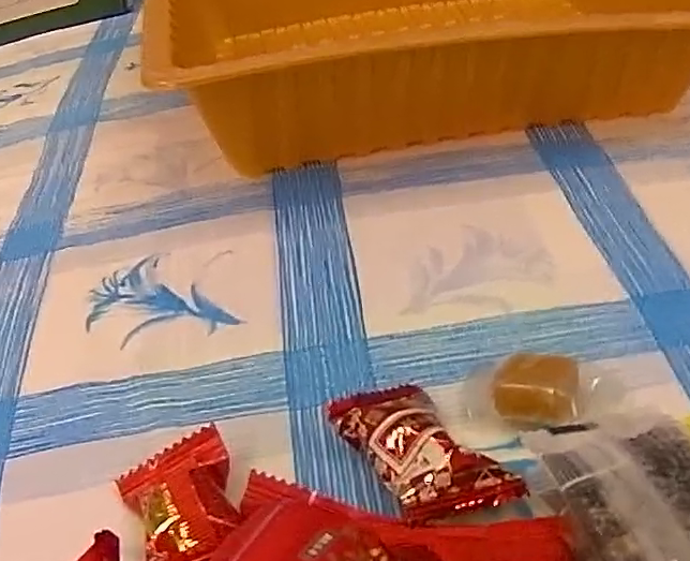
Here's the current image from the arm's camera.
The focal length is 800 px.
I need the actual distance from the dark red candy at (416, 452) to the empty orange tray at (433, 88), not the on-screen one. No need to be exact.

7 inches

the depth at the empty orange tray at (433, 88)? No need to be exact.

13 inches

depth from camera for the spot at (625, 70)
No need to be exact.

13 inches

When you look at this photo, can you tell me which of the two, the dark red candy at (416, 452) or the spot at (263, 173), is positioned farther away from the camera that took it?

The spot at (263, 173)

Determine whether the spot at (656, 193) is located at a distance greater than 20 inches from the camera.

No

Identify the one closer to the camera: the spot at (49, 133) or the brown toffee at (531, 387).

The brown toffee at (531, 387)

